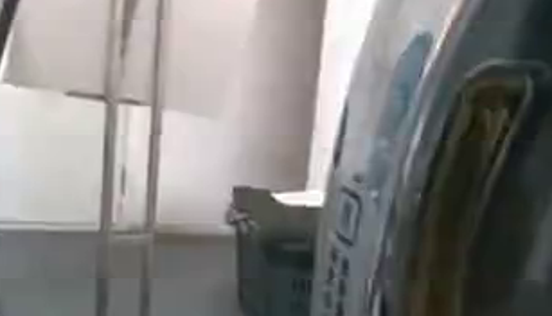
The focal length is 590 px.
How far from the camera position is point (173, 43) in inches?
55.04

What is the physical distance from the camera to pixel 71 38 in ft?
4.123

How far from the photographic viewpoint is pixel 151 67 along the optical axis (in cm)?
137.3

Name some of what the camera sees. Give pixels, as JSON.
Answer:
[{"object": "dark crate", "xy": [276, 264]}]

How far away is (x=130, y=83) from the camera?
4.442 ft
